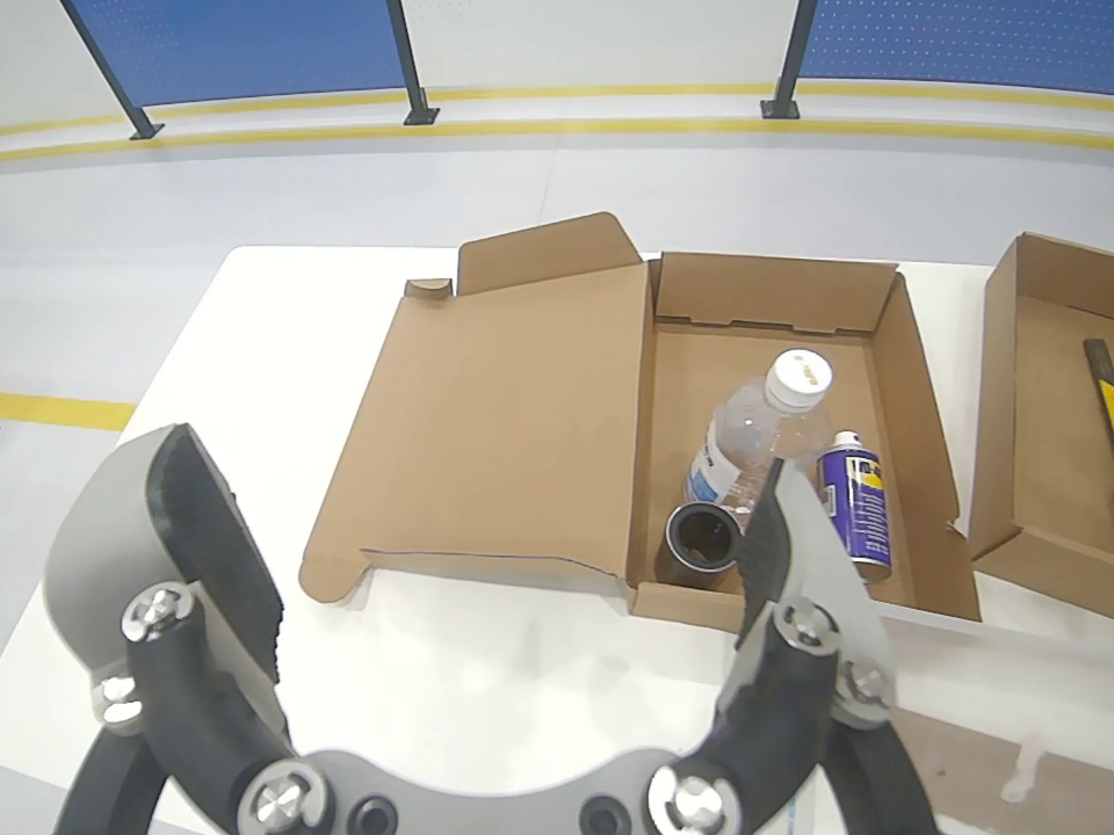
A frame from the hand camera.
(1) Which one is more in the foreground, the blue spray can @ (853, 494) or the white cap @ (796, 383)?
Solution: The white cap
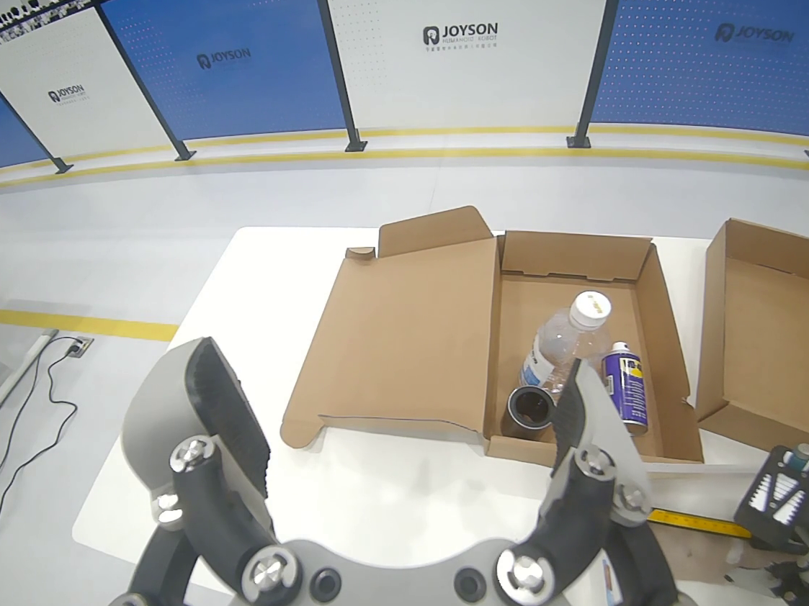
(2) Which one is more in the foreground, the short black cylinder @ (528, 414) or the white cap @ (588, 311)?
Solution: The white cap
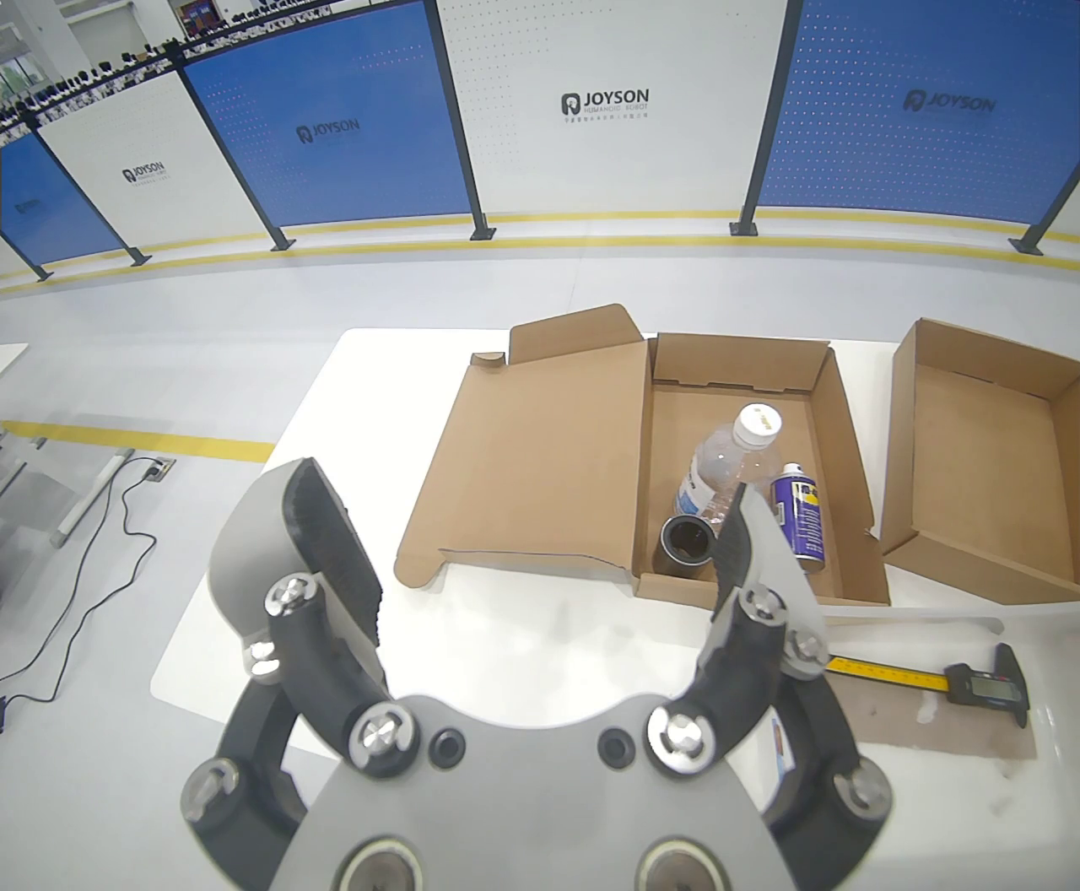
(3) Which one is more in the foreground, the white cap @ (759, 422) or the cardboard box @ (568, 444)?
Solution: The white cap
